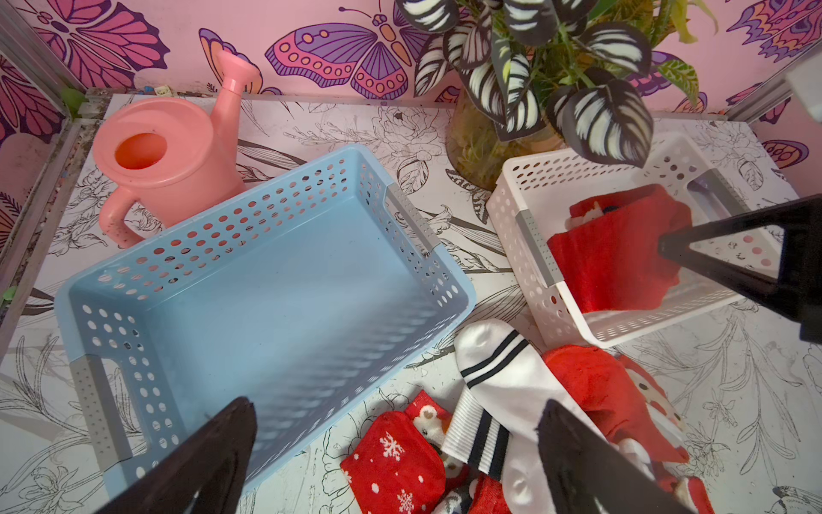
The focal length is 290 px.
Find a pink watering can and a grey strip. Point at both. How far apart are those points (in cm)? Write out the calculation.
Pink watering can: at (164, 150), depth: about 26.5 cm
Grey strip: at (107, 434), depth: about 19.8 cm
Gap across the image: about 20.6 cm
Depth gap = 26.5 - 19.8 = 6.7 cm
Distance = sqrt(gap across the image^2 + depth gap^2) = sqrt(20.6^2 + 6.7^2) = 21.7 cm
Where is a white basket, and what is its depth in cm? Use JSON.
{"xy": [543, 183], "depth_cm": 40.7}
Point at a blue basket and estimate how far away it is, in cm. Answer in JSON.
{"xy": [287, 297], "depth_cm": 33.0}
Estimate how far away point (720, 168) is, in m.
0.505
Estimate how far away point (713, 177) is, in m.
0.376
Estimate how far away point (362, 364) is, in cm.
31.3
